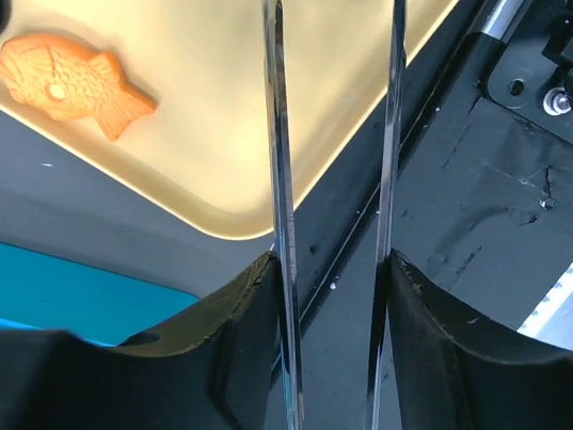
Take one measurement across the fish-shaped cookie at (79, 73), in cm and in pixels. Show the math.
Real size ≈ 3.6 cm
Endpoints: (62, 120), (89, 47)
Size in pixels = √((89 - 62)² + (120 - 47)²) = 78 px
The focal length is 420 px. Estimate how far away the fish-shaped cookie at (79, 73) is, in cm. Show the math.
Depth = focal length · real size / size in pixels = 420 · 3.6 / 78 = 19.4 cm
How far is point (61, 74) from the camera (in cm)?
17.5
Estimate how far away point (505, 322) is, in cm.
24.7
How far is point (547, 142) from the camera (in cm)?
20.5
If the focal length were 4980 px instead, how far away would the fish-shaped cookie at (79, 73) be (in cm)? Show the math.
Depth = focal length · real size / size in pixels = 4980 · 3.6 / 78 = 229.8 cm
